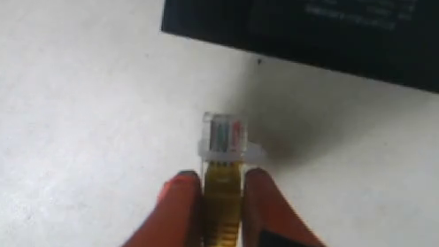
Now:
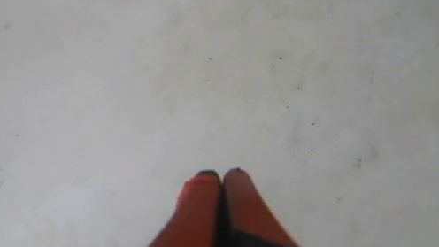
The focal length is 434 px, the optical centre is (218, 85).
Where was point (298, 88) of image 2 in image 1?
out of view
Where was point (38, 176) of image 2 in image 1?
out of view
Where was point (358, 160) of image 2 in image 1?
out of view
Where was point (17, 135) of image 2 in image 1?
out of view
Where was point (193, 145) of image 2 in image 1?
out of view
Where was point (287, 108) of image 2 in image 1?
out of view
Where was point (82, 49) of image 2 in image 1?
out of view
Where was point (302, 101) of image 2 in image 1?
out of view
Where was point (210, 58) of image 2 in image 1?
out of view
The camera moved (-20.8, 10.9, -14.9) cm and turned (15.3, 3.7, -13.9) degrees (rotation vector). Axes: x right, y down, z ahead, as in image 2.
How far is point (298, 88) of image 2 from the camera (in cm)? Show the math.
Match in image 1: out of view, so can't triangulate
Depth by eye ≈ 29.0 cm
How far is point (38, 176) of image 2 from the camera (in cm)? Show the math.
Match in image 1: out of view, so can't triangulate
Depth by eye ≈ 30.8 cm
